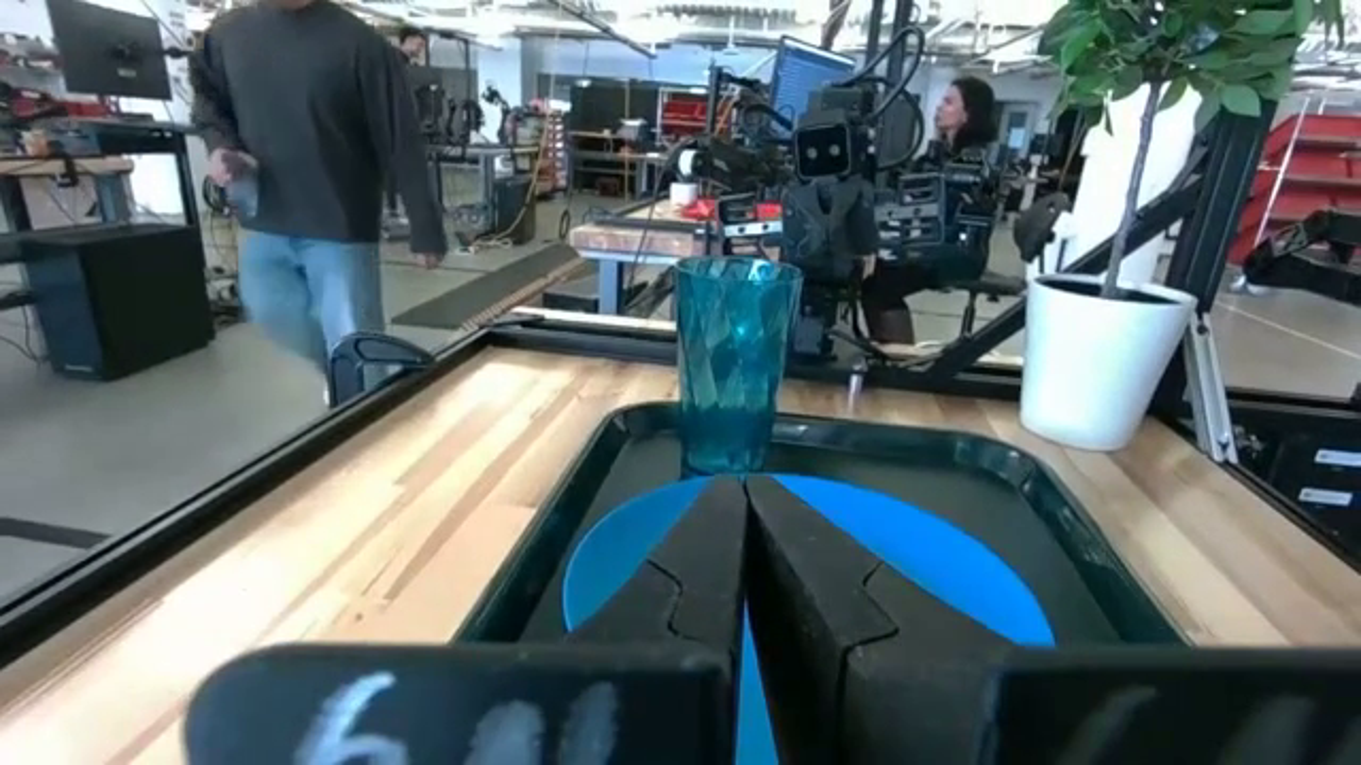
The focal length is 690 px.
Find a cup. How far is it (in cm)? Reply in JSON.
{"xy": [734, 290], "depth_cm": 48.0}
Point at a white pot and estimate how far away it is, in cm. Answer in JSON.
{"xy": [1098, 341], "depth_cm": 58.1}
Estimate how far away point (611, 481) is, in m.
0.517
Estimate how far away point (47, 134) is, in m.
2.965
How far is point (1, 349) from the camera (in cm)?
300.4
